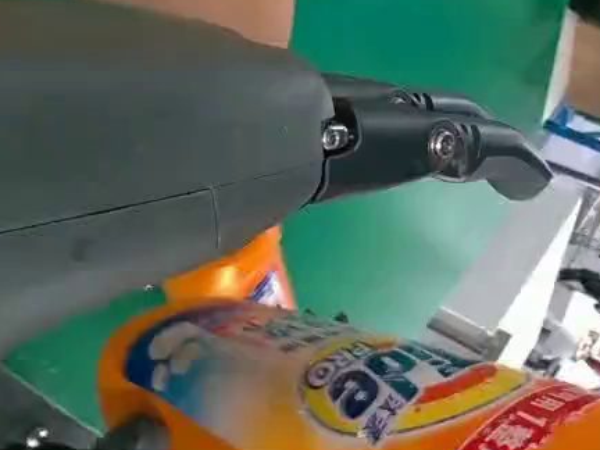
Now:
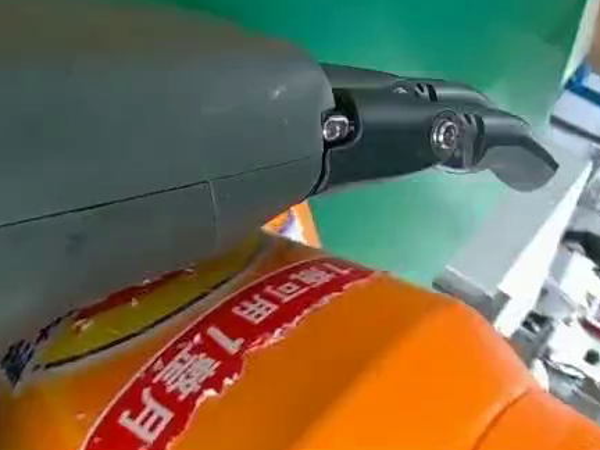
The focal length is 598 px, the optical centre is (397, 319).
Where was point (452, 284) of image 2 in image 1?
[450, 324]
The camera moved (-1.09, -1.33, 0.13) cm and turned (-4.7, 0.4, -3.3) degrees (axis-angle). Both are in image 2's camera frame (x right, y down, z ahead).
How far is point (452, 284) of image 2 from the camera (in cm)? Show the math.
Same point in image 1: (450, 324)
Lens distortion: small
Without the rotation = (450, 324) rotated by (4.7, -0.4, 3.3) degrees = (447, 278)
Parallax in y = 278 − 284 = -6 px, too small to triangulate
Depth by eye ≈ 170.5 cm
